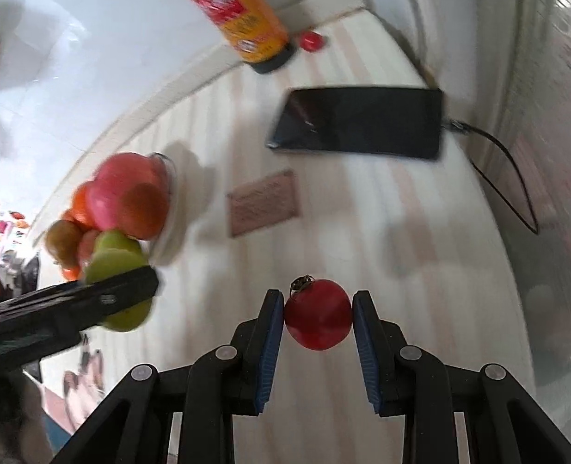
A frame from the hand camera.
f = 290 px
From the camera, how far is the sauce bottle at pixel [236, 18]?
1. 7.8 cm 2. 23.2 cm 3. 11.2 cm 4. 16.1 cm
2
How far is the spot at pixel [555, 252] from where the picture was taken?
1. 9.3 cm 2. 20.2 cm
2
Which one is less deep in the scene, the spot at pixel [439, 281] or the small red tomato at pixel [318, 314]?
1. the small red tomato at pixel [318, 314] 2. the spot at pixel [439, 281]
1
